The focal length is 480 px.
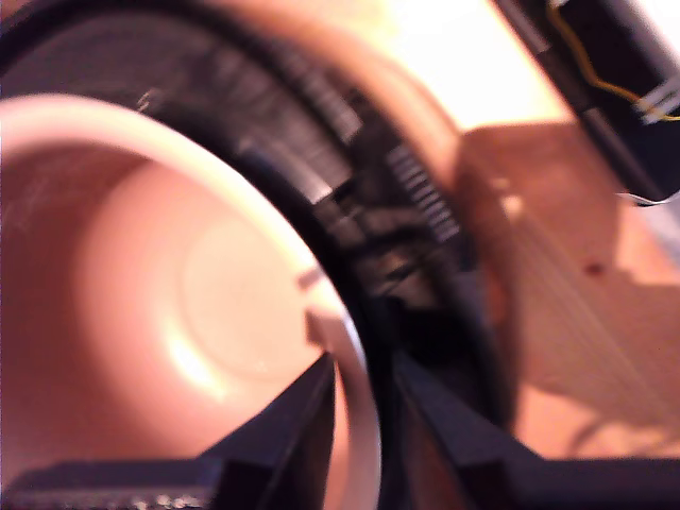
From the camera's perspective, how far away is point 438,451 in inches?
3.32

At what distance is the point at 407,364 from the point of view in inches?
4.68

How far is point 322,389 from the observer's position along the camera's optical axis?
0.107 meters

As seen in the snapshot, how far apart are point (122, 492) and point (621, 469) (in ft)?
0.186

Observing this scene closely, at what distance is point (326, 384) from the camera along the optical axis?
0.111 meters

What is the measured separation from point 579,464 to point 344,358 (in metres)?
0.072

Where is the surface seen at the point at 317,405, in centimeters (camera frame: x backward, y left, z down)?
(-10.1, 0.6, 3.2)

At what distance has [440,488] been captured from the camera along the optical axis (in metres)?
0.086

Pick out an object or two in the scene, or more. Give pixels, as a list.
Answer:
- pot [159, 307]

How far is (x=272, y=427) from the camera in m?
0.091

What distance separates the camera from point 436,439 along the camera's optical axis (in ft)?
0.282

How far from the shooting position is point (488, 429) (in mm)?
87

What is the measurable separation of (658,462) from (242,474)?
5.0 cm

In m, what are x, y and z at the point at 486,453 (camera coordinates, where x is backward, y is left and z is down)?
(-0.079, -0.023, 0.033)
